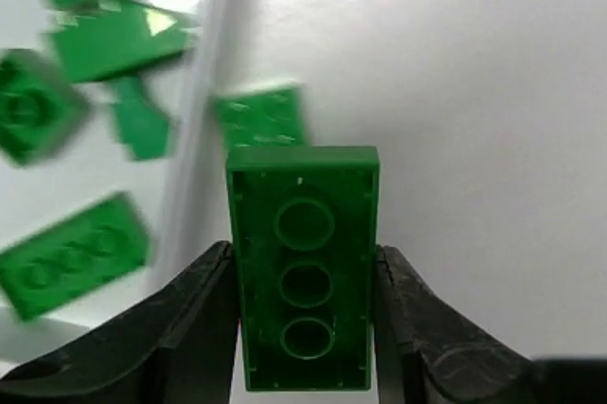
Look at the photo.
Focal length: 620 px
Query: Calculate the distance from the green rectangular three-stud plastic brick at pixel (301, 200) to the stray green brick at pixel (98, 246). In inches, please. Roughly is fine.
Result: approx 6 inches
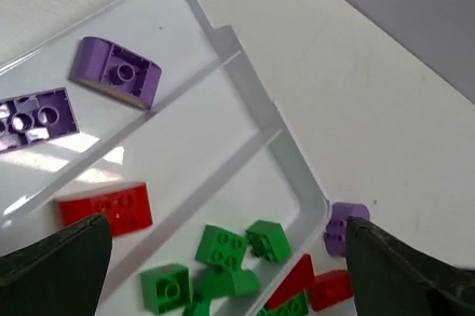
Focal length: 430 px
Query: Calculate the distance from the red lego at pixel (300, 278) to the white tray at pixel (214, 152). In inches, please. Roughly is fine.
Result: approx 6 inches
